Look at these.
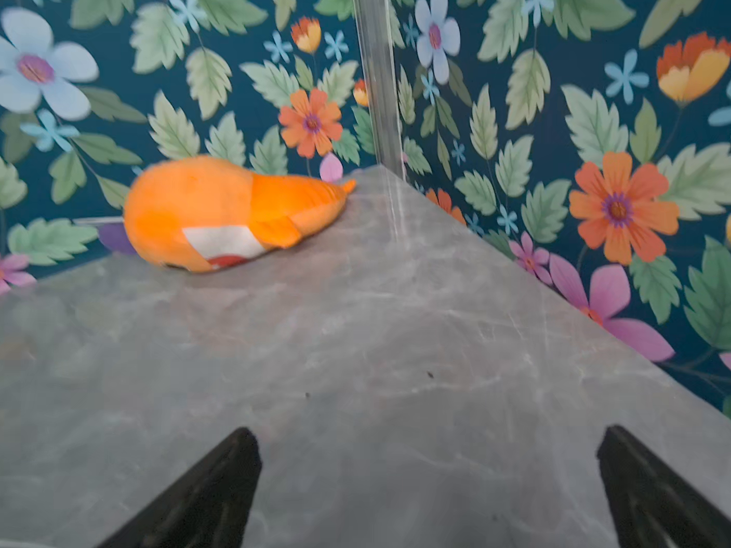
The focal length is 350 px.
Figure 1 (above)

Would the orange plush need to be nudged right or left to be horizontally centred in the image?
right
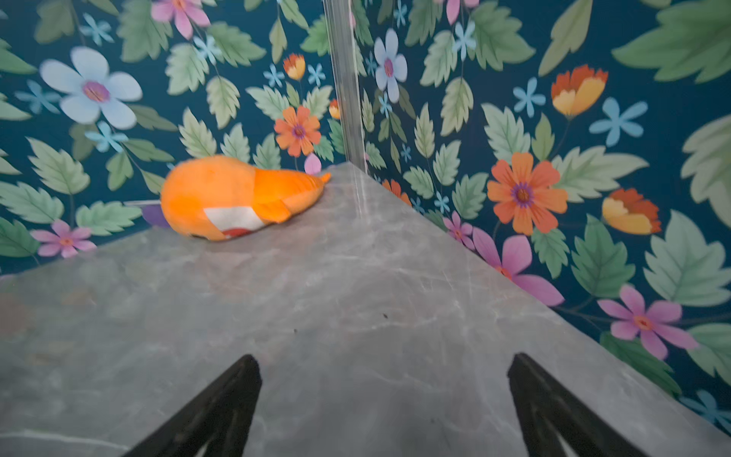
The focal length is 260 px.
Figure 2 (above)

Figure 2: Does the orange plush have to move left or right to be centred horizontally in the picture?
right
